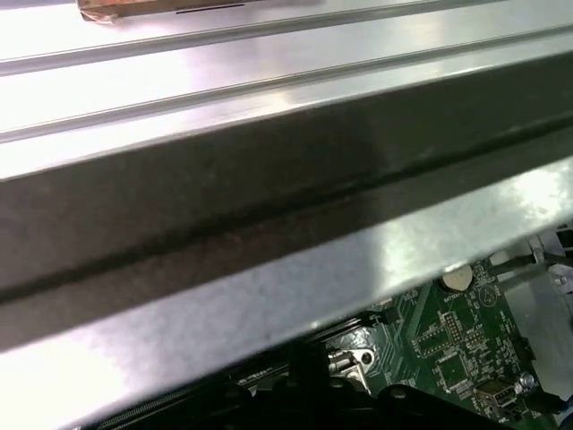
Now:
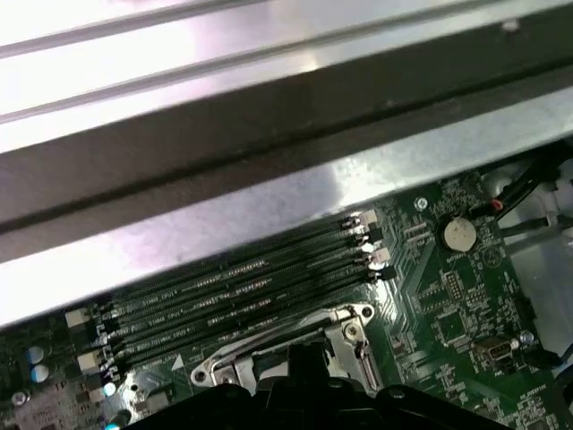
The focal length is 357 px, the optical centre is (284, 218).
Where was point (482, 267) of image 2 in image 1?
[478, 306]
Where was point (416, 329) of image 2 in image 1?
[418, 375]
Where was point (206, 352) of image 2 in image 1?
hidden
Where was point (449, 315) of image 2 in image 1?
[450, 359]
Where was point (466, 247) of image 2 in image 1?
[464, 286]
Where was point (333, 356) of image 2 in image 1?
hidden
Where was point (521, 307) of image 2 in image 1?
[519, 348]
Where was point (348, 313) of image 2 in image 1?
[348, 361]
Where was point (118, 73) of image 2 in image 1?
[99, 102]
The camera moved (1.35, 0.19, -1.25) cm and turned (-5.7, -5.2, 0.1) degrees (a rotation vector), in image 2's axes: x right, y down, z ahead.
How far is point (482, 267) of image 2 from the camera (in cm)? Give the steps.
Same point in image 1: (478, 306)
Lens distortion: small
With the camera's turn undone = (478, 306) rotated by (5.7, 5.2, -0.1) degrees = (518, 273)
Disparity in x = 518 - 482 = 36 px
Pixels from centre = 518 - 284 = 234 px
Depth = (focal length · move right - pixels from centre · move ahead) / disparity = (357 · 1.35 - 234 · (-1.25)) / 36 = (481.95 - (-292.5)) / 36 = 774.45 / 36 = 21.5 cm
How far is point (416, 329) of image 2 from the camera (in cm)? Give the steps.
Same point in image 1: (418, 375)
Lens distortion: small
With the camera's turn undone = (418, 375) rotated by (5.7, 5.2, -0.1) degrees = (451, 339)
Disparity in x = 451 - 416 = 35 px
Pixels from centre = 451 - 284 = 167 px
Depth = (focal length · move right - pixels from centre · move ahead) / disparity = (357 · 1.35 - 167 · (-1.25)) / 35 = (481.95 - (-208.75)) / 35 = 690.7 / 35 = 19.7 cm
